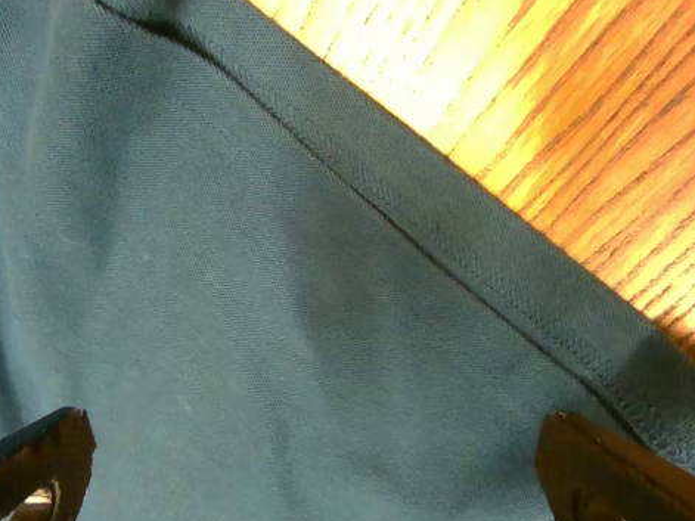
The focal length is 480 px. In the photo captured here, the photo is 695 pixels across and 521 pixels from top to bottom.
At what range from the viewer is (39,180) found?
18.7cm

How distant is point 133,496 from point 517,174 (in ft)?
0.77

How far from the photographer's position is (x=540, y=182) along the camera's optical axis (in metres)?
0.14

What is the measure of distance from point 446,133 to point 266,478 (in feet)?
0.52

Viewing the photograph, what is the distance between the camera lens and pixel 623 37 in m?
0.12

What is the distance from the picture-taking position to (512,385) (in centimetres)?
16.0

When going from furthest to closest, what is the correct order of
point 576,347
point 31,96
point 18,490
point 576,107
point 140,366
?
point 140,366
point 31,96
point 576,347
point 576,107
point 18,490

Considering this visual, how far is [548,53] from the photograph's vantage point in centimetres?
12.8

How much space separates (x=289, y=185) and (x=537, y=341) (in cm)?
9.3

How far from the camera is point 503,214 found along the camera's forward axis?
14.4cm

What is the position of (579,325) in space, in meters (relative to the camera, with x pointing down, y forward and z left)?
(0.020, 0.148, -0.069)

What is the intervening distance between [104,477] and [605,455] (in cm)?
24.4

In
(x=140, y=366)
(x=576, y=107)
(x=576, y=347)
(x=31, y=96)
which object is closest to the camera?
(x=576, y=107)

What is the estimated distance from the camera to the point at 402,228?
0.15 m

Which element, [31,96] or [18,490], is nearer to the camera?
[18,490]

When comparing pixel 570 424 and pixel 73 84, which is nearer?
pixel 570 424

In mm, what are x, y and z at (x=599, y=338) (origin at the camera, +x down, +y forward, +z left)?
(23, 148, -75)

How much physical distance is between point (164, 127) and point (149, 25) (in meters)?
0.03

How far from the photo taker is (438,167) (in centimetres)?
14.4

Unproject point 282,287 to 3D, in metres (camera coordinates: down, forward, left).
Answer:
(0.010, 0.172, 0.024)

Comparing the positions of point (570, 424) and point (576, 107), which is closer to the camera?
point (570, 424)

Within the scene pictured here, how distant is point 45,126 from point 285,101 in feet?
0.34

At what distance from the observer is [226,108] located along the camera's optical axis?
0.15 m
